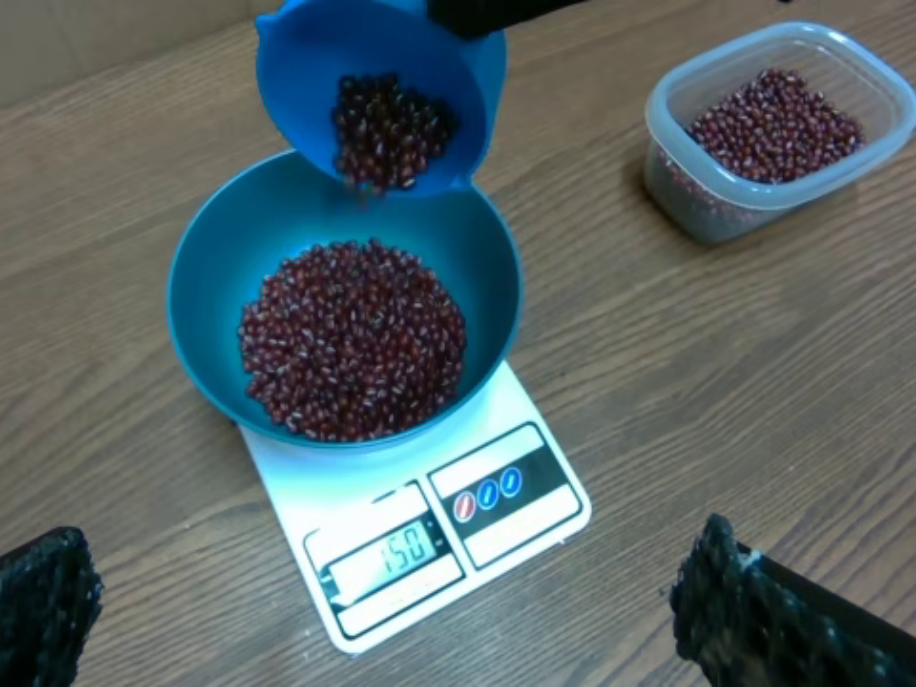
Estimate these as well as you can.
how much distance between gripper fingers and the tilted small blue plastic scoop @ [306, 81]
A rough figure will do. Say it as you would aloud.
nineteen centimetres
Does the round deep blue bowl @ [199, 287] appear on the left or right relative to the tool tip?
left
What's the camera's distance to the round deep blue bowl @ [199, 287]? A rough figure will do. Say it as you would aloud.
thirty-two centimetres
